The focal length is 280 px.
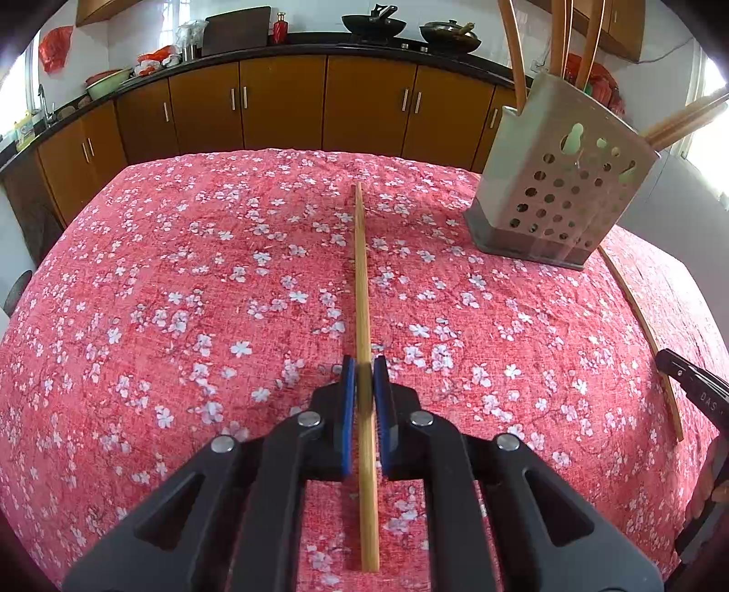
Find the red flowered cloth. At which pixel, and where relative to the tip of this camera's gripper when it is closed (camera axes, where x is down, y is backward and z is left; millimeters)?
(182,296), offset (-35, -14, 110)

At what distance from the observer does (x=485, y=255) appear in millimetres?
200

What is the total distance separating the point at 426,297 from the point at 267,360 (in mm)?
98

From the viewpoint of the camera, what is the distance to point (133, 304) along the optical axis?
0.135 m

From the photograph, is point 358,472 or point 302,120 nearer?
point 358,472

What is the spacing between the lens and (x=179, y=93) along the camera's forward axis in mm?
821

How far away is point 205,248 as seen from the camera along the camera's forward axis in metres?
0.172

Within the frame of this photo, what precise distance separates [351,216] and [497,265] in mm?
119

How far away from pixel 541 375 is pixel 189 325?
0.206 meters

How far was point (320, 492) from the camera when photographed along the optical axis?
0.094 meters

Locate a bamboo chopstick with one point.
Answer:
(363,296)

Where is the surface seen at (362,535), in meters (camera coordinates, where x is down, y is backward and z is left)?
(0.094, -0.081, 0.000)

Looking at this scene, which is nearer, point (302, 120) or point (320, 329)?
point (320, 329)

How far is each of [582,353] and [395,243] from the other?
0.522 feet

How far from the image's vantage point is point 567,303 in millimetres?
180

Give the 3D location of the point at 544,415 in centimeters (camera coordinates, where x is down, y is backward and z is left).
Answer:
(6.6, -12.2, -10.1)

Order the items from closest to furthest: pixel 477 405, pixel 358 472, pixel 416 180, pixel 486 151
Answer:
pixel 358 472 < pixel 477 405 < pixel 416 180 < pixel 486 151

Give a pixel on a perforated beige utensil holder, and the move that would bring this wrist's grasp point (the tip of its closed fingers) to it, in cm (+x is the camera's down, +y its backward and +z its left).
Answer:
(560, 181), offset (-11.5, -1.6, -13.7)

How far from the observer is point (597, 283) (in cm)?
20.6

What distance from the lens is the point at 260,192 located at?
0.723 ft
